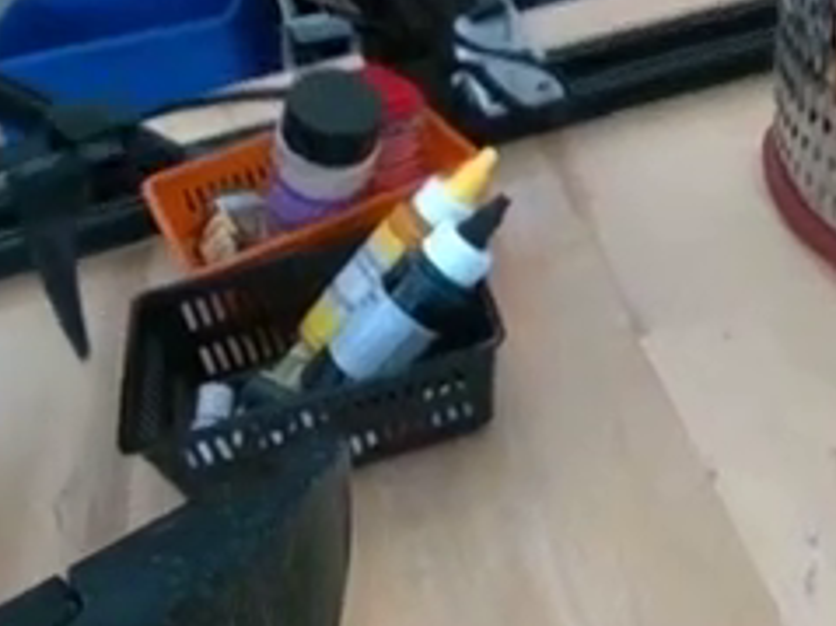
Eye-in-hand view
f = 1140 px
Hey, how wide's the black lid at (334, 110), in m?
0.04m

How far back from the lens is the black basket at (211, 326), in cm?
53cm

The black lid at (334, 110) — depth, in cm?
52cm

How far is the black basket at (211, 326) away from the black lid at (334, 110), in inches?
5in

